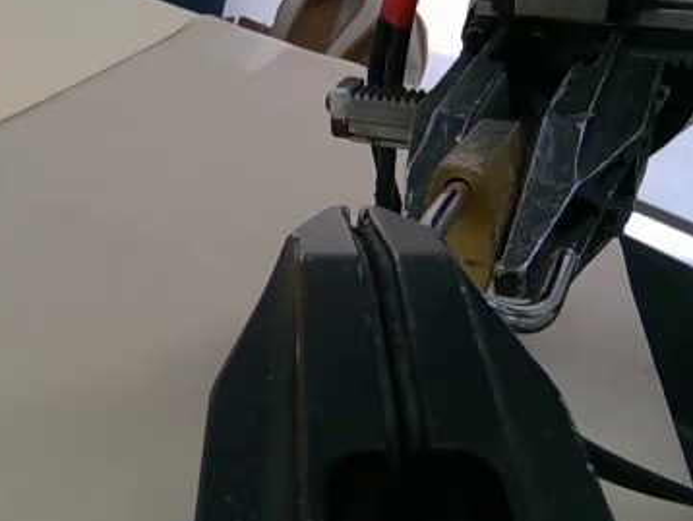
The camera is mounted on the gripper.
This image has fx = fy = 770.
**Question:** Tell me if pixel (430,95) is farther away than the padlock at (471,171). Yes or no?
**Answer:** yes

